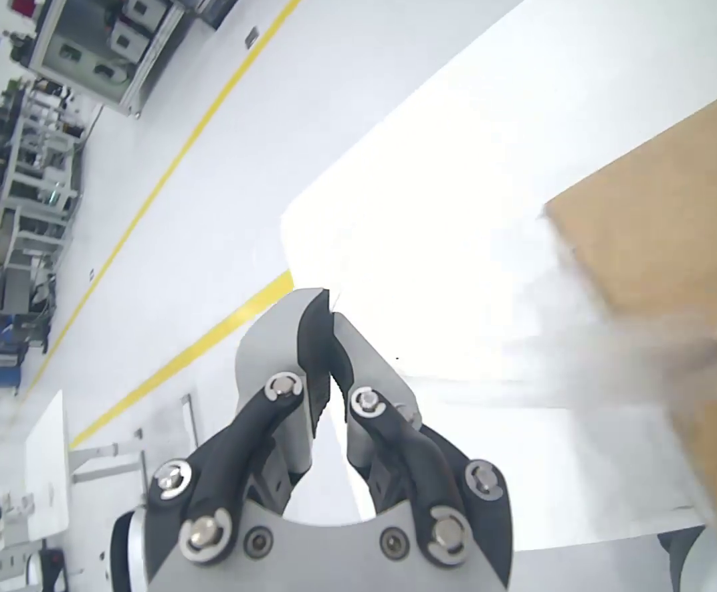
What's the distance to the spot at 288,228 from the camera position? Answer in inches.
approx. 23 in
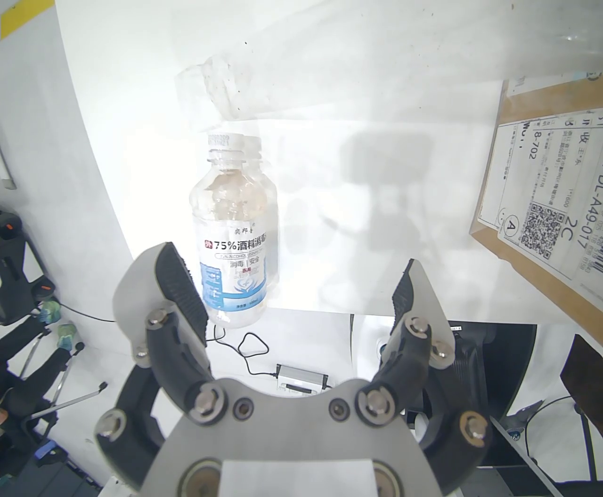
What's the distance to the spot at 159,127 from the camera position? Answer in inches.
approx. 8 in
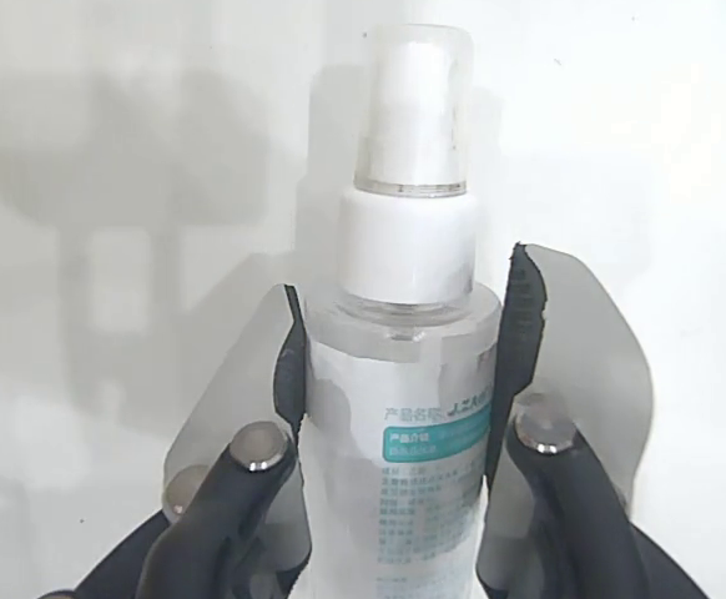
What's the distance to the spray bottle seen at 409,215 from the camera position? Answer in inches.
approx. 4 in
